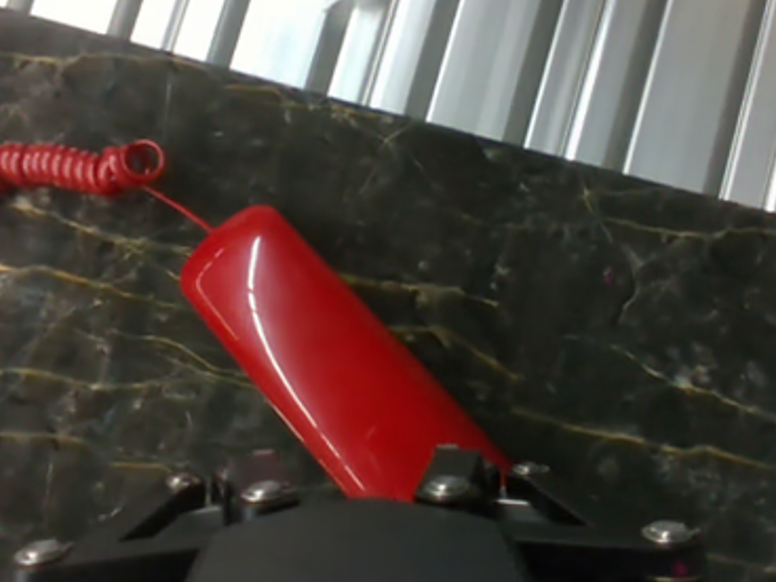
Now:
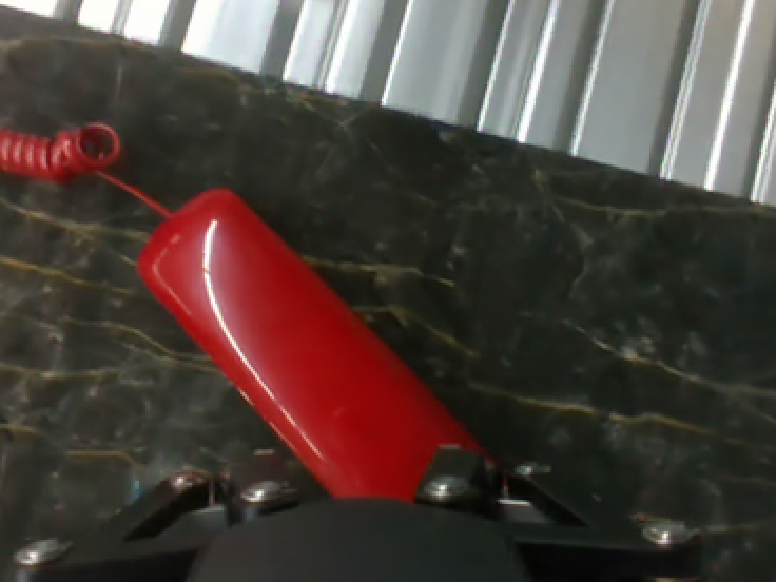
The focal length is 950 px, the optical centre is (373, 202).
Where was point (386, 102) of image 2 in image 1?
[431, 118]
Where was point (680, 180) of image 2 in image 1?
[739, 200]
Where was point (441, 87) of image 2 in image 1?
[488, 103]
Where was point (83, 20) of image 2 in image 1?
[135, 37]
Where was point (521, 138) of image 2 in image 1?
[570, 155]
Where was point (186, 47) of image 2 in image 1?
[234, 64]
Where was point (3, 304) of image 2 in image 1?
[54, 316]
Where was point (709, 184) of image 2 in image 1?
[771, 205]
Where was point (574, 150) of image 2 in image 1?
[626, 169]
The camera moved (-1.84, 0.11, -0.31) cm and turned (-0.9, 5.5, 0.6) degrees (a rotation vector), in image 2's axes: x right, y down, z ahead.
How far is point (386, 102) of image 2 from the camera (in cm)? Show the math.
In image 1: (431, 118)
Lens distortion: small
With the camera's turn undone = (431, 118) rotated by (0.9, -5.5, -0.6) degrees = (339, 103)
Shift in x = 339 - 386 = -47 px
Pixels from centre = 339 - 373 = -34 px
Depth = (focal length · move right - pixels from centre · move ahead) / shift = (950 · (-1.84) - (-34) · (-0.31)) / (-47) = (-1748 - 10.54) / (-47) = -1758.54 / (-47) = 37.4 cm
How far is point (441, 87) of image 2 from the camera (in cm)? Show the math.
In image 1: (488, 103)
Lens distortion: small
With the camera's turn undone = (488, 103) rotated by (0.9, -5.5, -0.6) degrees = (395, 88)
Shift in x = 395 - 441 = -46 px
Pixels from centre = 395 - 373 = 22 px
Depth = (focal length · move right - pixels from centre · move ahead) / shift = (950 · (-1.84) - 22 · (-0.31)) / (-46) = (-1748 - (-6.82)) / (-46) = -1741.18 / (-46) = 37.9 cm
